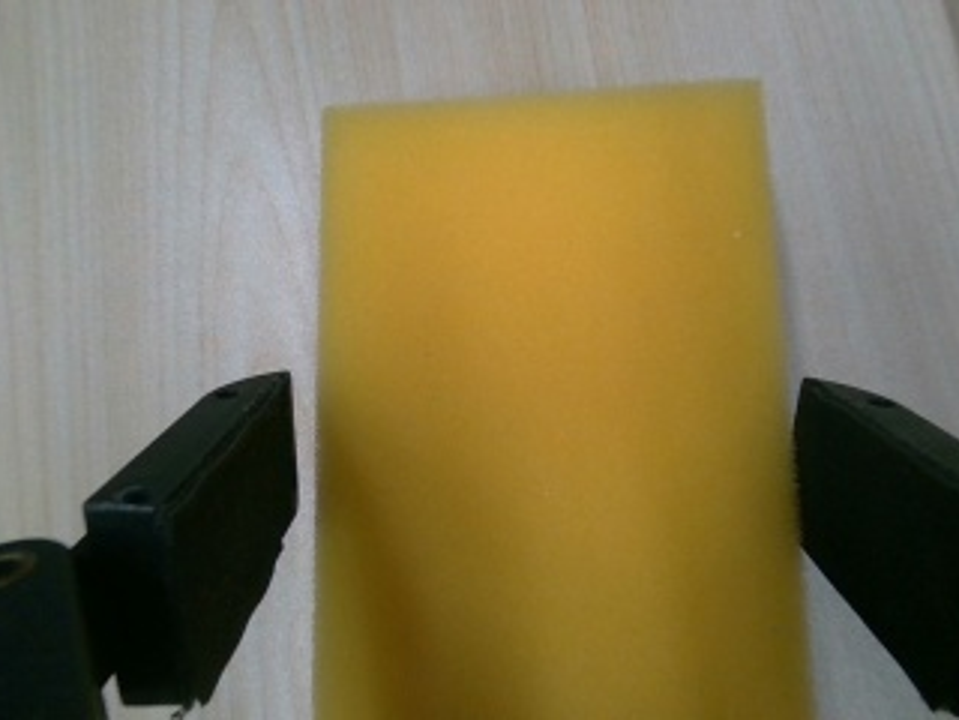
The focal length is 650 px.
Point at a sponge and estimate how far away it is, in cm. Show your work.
Location: (558, 532)
Opposite edges: (319, 400), (783, 400)
Apparent span = 783 - 319 = 464 px
Actual span ≈ 6.5 cm
Depth = focal length * actual span / apparent span = 650 * 6.5 / 464 = 9.1 cm
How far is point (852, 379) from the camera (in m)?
0.122
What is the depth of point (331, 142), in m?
0.103
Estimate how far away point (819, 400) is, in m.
0.081
